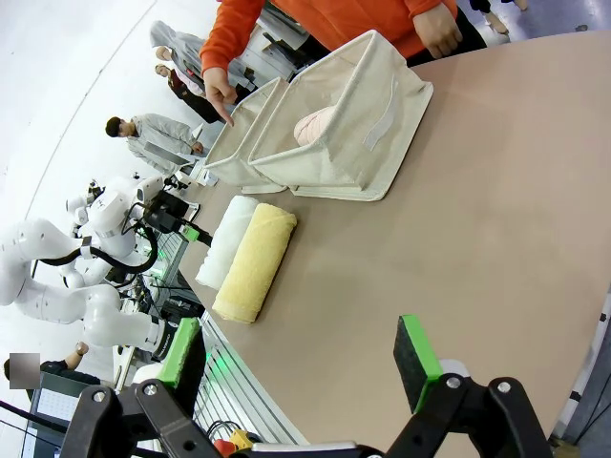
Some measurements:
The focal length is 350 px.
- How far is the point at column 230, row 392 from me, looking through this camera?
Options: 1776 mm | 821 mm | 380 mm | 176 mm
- 821 mm
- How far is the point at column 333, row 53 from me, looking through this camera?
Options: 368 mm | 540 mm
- 540 mm
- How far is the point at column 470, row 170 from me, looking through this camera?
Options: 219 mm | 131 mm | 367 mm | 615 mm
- 367 mm
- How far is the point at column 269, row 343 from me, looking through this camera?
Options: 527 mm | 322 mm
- 527 mm
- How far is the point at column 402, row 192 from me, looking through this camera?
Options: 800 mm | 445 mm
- 445 mm
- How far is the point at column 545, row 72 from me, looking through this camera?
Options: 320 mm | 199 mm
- 320 mm
